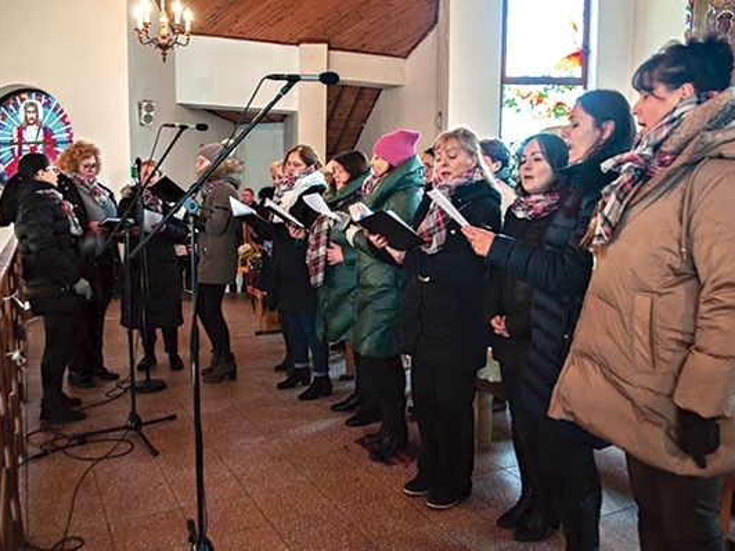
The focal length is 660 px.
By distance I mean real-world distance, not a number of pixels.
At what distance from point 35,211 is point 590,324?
2628 mm

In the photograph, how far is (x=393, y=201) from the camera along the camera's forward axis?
101 inches

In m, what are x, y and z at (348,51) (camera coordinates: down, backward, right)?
(-2.87, -8.47, -0.25)

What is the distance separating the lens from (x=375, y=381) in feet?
8.91

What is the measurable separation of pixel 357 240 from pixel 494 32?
5439 mm

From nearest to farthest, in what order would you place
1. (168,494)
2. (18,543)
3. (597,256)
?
(597,256) < (18,543) < (168,494)

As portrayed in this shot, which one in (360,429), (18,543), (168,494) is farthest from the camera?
(360,429)

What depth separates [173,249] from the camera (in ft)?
13.1

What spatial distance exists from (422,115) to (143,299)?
588 centimetres

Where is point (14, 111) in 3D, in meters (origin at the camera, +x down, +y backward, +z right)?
(-1.49, -6.04, -3.21)

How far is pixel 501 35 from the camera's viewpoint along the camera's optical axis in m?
7.24

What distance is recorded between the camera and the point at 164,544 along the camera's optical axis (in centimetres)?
214

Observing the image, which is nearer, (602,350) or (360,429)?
(602,350)

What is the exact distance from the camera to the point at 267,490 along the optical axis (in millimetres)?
2516

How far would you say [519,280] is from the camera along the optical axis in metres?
1.85

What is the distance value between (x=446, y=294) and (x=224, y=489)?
116 centimetres

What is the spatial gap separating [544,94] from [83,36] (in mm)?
4802

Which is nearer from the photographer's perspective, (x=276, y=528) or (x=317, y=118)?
(x=276, y=528)

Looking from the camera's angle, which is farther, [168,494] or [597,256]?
[168,494]

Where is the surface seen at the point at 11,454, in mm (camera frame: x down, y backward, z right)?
(598, -2214, -1185)

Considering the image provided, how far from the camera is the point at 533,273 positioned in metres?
1.67

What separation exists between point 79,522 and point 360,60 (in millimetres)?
7385

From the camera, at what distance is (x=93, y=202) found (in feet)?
12.6
